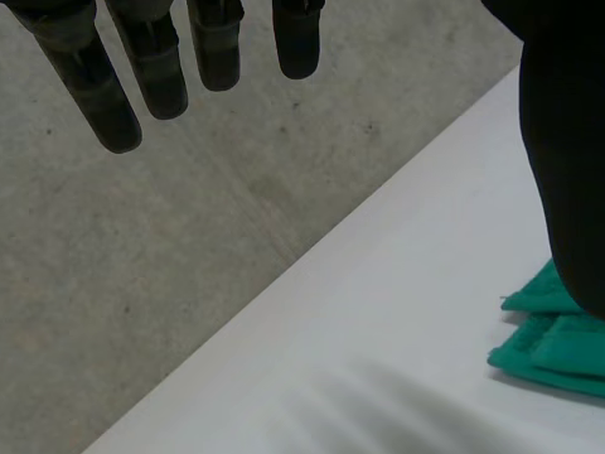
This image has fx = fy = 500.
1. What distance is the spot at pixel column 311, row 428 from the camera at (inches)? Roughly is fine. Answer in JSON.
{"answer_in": 13}
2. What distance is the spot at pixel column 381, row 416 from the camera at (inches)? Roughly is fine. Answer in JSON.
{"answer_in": 12}
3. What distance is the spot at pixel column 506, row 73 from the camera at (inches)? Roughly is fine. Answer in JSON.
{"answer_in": 32}
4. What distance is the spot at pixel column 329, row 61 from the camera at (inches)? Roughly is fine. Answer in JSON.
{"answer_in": 28}
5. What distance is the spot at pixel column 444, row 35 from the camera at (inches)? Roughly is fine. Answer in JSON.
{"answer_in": 31}
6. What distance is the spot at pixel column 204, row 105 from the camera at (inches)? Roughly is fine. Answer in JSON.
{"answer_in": 26}
